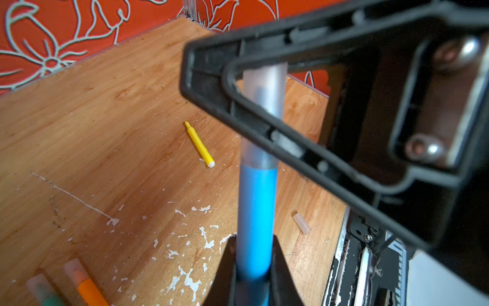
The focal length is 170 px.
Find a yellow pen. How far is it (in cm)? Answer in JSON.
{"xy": [199, 144], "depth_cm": 36.0}
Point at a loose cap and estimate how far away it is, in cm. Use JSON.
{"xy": [301, 224], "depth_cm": 31.9}
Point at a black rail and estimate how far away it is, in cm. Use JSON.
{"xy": [341, 278], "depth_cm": 29.8}
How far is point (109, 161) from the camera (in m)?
0.33
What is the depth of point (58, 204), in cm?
27.7
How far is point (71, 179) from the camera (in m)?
0.30
